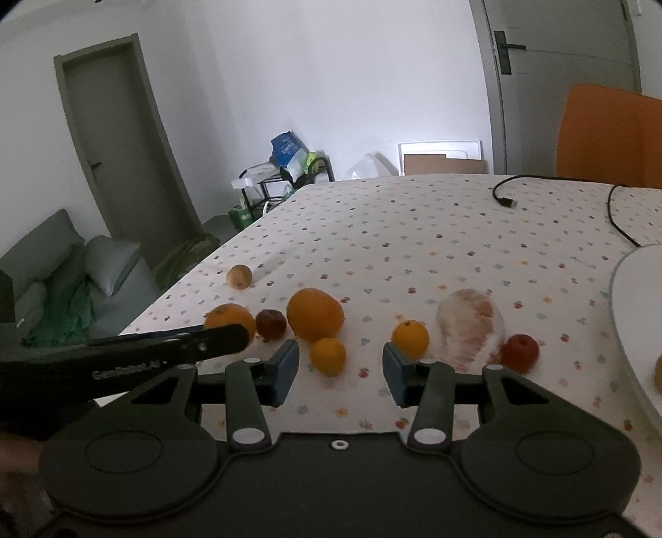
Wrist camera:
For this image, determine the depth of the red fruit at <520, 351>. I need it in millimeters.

156 millimeters.

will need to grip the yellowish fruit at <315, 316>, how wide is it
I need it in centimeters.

4.1 centimeters.

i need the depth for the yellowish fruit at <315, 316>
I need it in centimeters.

20.7 centimeters.

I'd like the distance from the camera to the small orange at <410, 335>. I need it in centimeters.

18.9 centimeters.

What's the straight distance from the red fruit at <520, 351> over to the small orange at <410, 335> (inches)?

2.8 inches.

